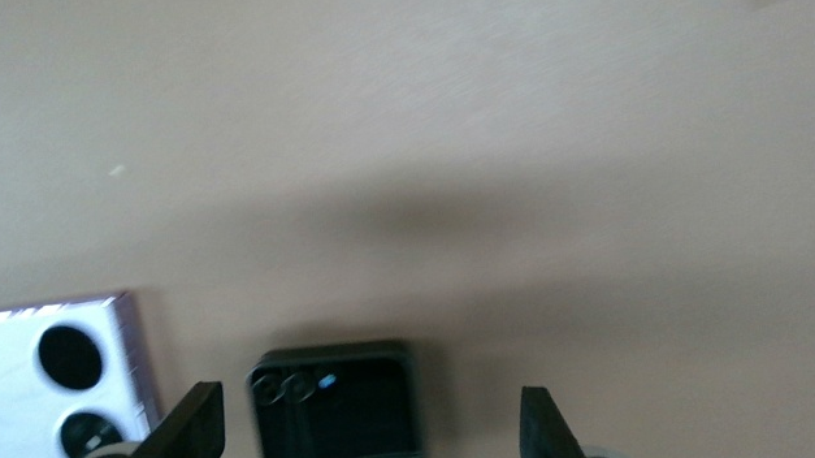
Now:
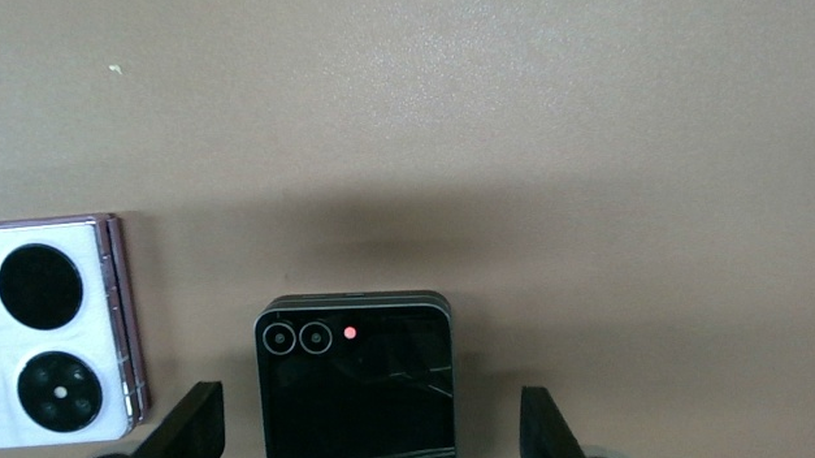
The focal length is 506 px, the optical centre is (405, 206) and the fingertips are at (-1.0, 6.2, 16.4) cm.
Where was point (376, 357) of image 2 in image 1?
[352, 399]
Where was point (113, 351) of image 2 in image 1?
[132, 407]
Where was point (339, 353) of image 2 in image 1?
[319, 398]
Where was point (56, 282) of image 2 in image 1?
[82, 353]
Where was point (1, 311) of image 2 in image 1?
[40, 379]
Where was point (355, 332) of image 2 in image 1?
[333, 378]
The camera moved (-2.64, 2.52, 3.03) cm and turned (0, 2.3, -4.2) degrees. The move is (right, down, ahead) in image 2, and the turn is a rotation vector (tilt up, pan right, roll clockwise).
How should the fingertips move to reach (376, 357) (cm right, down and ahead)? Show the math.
In image 1: (352, 399)
Lens distortion: small
Corrected for the turn = (352, 399) rotated by (0, -2.3, 4.2) degrees = (317, 395)
Disparity in x = 317 - 376 = -59 px
Pixels from centre = 317 - 405 = -88 px
Depth = (focal length * move right - pixels from centre * move ahead) / disparity = (506 * (-2.64) - (-88) * 3.03) / (-59) = (-1335.84 - (-266.64)) / (-59) = -1069.2 / (-59) = 18.1 cm
Right of the camera = (x - centre x) * depth / focal length = (376 - 405) * 18.1 / 506 = -1.0 cm
Down from the camera = (y - centre y) * depth / focal length = (357 - 206) * 18.1 / 506 = 5.4 cm
Offset = (right, down, depth) - fingertips = (-1.0, 5.4, 18.1) - (-1.0, 6.2, 16.4) = (0.0, -0.8, 1.7) cm
Would closing now pinch that exact spot? no
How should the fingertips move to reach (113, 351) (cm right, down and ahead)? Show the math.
In image 1: (132, 407)
Lens distortion: small
Corrected for the turn = (132, 407) rotated by (0, -2.3, 4.2) degrees = (91, 390)
Disparity in y = 390 - 351 = 39 px
Pixels from centre = 390 - 206 = 184 px
Depth = (focal length * move down - pixels from centre * move ahead) / disparity = (506 * 2.52 - 184 * 3.03) / 39 = (1275.12 - 557.52) / 39 = 717.6 / 39 = 18.4 cm
Right of the camera: about -10.7 cm
Down from the camera: about 5.4 cm
Offset = (right, down, depth) - fingertips = (-10.7, 5.4, 18.4) - (-1.0, 6.2, 16.4) = (-9.7, -0.8, 2.0) cm
Would closing now pinch that exact spot? no
